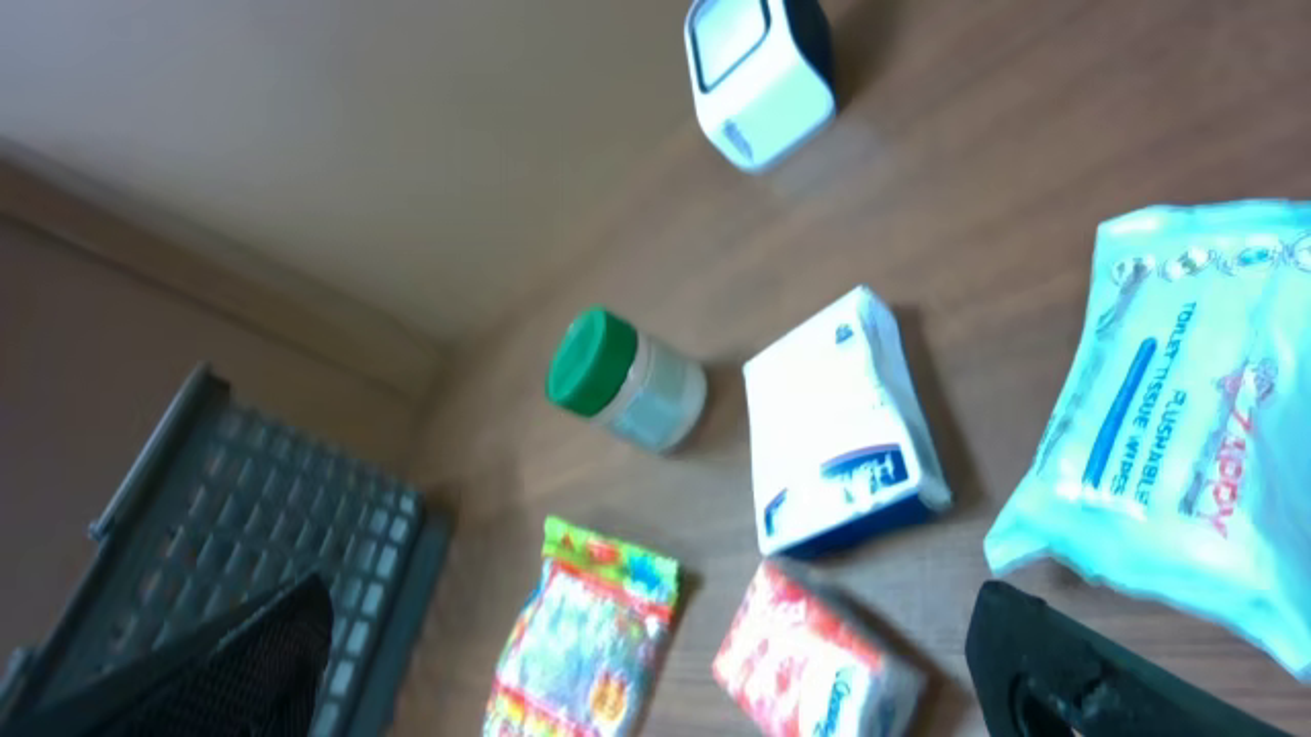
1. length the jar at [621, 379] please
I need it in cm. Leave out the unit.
10
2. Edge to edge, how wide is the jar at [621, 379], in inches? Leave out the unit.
2
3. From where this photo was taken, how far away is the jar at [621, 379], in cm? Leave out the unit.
38
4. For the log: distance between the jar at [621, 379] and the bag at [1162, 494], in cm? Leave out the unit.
26
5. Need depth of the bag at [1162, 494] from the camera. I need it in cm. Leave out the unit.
16
